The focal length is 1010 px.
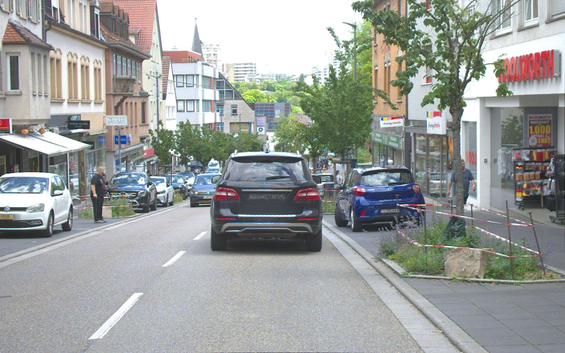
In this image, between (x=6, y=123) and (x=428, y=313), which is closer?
(x=428, y=313)

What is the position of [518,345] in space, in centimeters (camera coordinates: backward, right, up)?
(-830, 196, -141)

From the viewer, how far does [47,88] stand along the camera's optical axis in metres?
37.0

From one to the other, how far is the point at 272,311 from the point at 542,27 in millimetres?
15060

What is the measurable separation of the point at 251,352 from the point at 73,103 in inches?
1565

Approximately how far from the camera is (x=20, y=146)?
36136mm

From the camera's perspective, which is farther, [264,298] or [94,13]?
[94,13]

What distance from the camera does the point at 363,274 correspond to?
45.2 ft

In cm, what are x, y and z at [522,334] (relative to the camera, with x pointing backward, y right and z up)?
(-884, 212, -141)

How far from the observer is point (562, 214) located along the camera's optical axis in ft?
78.5

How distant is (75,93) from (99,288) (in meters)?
35.7

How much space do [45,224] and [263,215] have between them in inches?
309

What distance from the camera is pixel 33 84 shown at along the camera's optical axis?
3557 centimetres

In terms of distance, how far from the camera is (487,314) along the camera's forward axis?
9948mm

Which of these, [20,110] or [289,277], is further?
[20,110]

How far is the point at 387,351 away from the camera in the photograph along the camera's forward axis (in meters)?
8.18

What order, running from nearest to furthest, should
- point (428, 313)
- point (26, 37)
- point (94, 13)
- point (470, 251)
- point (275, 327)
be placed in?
point (275, 327)
point (428, 313)
point (470, 251)
point (26, 37)
point (94, 13)

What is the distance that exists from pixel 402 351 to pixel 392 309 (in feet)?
7.63

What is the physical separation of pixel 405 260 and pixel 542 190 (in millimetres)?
11027

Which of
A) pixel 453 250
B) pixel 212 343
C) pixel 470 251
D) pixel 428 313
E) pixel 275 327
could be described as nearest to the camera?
pixel 212 343

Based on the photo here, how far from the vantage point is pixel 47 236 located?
22.6 meters

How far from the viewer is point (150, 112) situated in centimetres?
7547

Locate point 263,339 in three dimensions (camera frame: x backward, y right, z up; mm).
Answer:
(-8662, -146, -1418)
